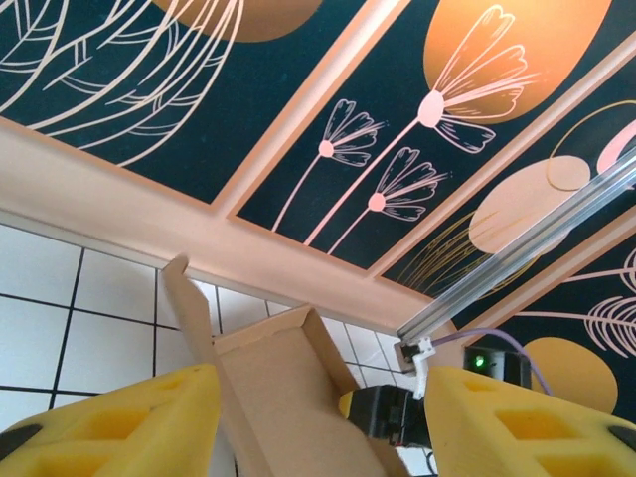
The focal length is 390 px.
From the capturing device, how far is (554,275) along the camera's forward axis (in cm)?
79.9

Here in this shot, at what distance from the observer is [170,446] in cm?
6.5

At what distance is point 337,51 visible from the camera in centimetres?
46.6

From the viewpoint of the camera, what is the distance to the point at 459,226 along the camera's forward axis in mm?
764

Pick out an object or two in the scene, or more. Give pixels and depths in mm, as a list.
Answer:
- box (273, 383): 529 mm

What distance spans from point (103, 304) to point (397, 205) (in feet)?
1.540

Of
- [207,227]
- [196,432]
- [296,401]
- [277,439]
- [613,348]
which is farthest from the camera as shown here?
[613,348]

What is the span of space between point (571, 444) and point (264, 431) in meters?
0.472

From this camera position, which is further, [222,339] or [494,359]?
[222,339]

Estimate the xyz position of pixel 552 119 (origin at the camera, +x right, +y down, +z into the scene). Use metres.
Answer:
(0.383, -0.197, 0.632)

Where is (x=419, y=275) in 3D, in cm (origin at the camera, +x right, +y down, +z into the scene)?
(22.4, 7.6, 85.0)

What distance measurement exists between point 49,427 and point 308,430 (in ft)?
1.610

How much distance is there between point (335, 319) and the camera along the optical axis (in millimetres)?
802

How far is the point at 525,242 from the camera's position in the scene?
0.838 metres

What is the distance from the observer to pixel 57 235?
50.2 centimetres

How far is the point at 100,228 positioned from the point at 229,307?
219 millimetres

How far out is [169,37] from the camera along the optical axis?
41.0cm

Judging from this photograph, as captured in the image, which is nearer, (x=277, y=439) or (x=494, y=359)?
(x=494, y=359)
